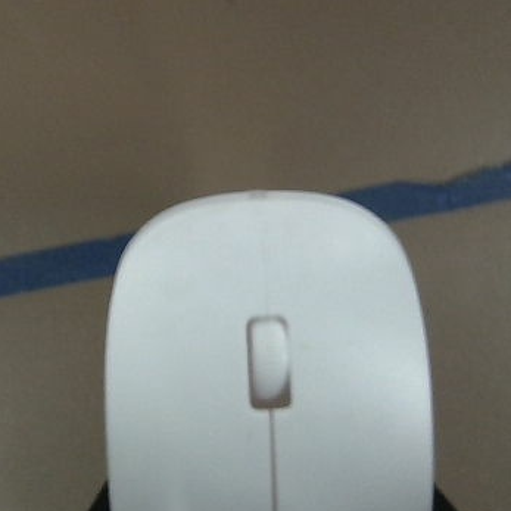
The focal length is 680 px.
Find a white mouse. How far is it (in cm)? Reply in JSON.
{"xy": [270, 390], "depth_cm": 12.5}
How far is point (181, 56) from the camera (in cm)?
16.7
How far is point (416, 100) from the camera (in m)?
0.17
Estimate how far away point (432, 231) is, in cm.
17.8
